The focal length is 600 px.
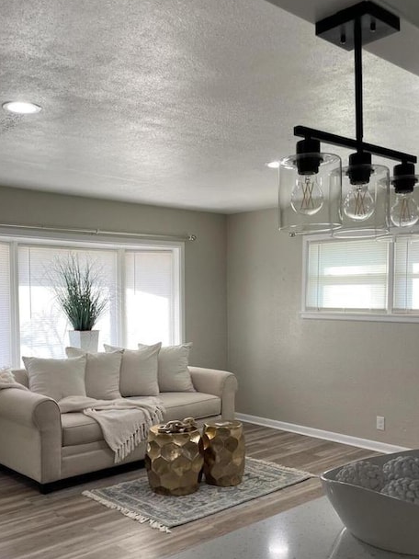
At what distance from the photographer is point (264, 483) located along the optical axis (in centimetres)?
432

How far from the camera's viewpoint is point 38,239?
528 centimetres

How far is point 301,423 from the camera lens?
5940mm

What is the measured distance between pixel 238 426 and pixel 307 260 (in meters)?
2.20

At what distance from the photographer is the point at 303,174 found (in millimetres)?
1474

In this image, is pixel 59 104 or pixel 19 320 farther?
pixel 19 320

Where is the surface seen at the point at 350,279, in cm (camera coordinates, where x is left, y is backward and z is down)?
(-130, -559, 1)

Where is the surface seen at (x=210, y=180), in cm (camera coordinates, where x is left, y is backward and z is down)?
(-1, -480, -77)

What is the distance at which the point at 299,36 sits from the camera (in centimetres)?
216

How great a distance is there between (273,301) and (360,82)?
4.88 metres

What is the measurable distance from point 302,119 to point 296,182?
1742 mm

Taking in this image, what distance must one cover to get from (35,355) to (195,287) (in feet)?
6.16

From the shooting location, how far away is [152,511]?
147 inches

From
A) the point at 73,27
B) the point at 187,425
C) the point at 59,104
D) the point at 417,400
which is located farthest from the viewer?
the point at 417,400

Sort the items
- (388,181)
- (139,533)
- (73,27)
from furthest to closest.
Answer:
(139,533) > (73,27) > (388,181)

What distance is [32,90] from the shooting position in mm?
2668

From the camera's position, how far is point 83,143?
11.8 ft

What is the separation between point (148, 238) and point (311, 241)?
5.21ft

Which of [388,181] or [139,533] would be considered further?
[139,533]

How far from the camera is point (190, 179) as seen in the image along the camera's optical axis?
476cm

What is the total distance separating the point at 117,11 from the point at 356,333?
4.11 metres

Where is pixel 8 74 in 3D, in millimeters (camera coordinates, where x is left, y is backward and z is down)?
(808, -2472, -824)

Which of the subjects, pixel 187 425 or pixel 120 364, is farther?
pixel 120 364
